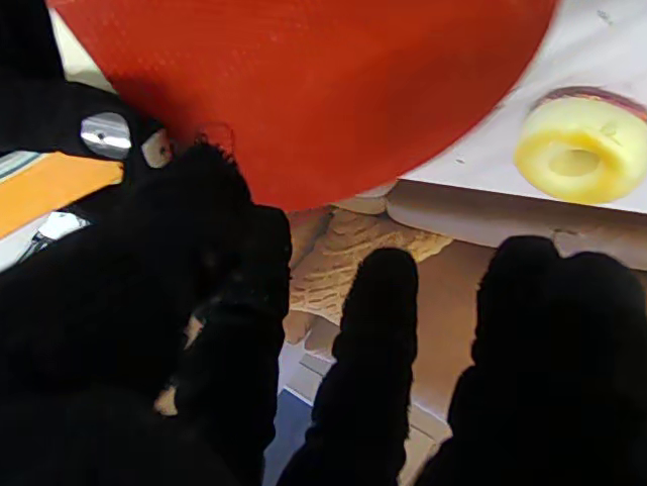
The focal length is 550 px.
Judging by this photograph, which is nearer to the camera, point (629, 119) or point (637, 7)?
point (637, 7)

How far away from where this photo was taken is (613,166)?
0.358 meters

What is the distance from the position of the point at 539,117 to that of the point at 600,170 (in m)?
0.051

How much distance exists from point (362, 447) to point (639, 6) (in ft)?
0.957

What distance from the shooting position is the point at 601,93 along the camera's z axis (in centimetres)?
36.7

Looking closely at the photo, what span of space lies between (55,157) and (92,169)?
0.042 ft

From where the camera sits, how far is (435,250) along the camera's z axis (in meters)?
0.719

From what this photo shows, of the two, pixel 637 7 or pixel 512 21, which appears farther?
pixel 637 7

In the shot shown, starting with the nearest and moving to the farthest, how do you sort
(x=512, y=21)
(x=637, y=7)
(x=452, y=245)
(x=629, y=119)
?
(x=512, y=21)
(x=637, y=7)
(x=629, y=119)
(x=452, y=245)

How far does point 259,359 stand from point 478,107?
5.11 inches

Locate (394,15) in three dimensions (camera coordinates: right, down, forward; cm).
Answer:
(2.2, -7.2, 17.8)

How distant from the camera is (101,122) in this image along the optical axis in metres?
0.166

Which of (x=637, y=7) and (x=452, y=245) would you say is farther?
(x=452, y=245)

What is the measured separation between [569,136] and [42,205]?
0.310 m

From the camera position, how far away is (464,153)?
0.508 m

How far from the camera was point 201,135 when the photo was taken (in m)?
0.194

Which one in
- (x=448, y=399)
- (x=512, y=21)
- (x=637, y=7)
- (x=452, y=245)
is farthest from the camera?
(x=452, y=245)

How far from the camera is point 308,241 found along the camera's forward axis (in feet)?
2.896

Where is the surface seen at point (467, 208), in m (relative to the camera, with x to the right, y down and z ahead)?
(0.177, -0.042, 0.702)

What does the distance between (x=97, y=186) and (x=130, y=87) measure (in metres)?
0.042

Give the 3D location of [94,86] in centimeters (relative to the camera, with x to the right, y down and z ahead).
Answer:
(-7.4, -5.1, 17.5)

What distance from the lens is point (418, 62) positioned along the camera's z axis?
0.191 metres

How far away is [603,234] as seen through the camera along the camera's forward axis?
22.11 inches
